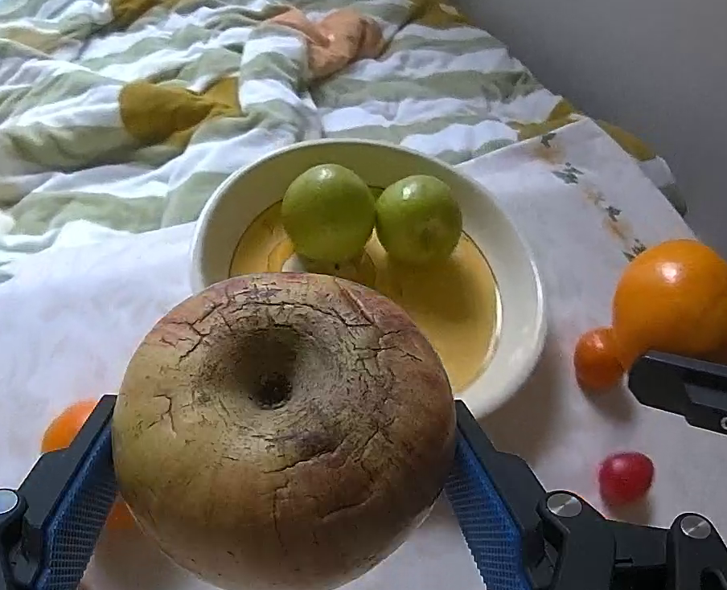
1. Where along the depth axis is the surface at (581, 17), counting from the camera? Reply in plain English.
Close to 87.3 centimetres.
2. What distance is the surface at (494, 35) from the camera at? Reply in plain English.
The depth is 112.6 centimetres.
3. Which is closer to the camera if you compare the surface at (452, 182) and the surface at (641, 441)? Reply in plain English.
the surface at (641, 441)
4. Say whether the surface at (445, 465) is located less than 6 centimetres from the camera that shot this. Yes or no?
no
5. From this vantage point, how far off is the surface at (406, 188)? Reply in plain English.
Its depth is about 27.4 centimetres.
